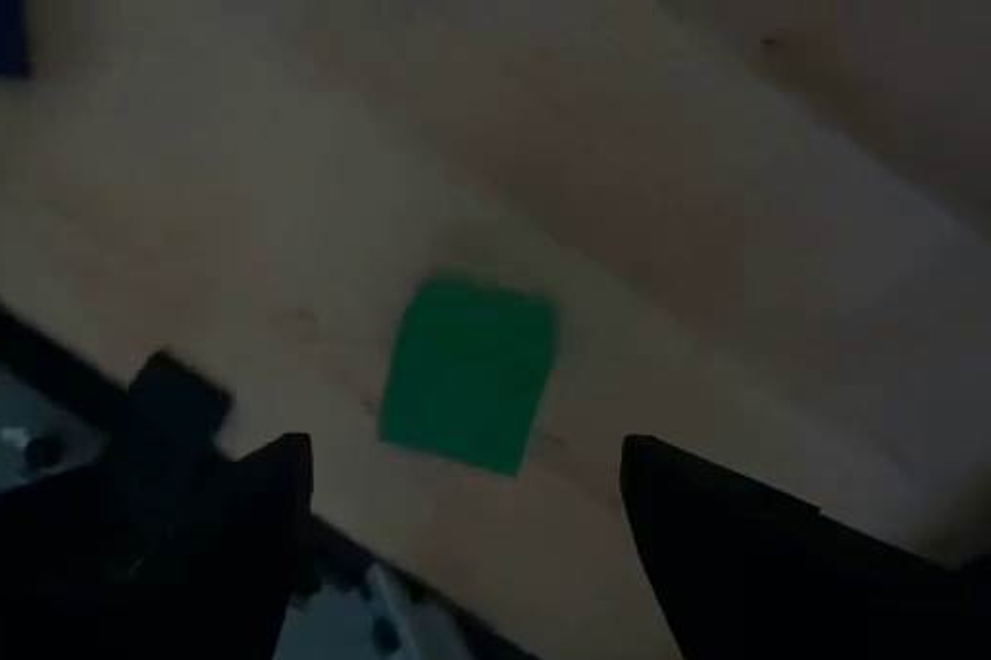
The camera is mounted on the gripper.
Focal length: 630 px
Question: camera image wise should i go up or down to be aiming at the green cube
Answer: up

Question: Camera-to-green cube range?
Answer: ~0.112 m

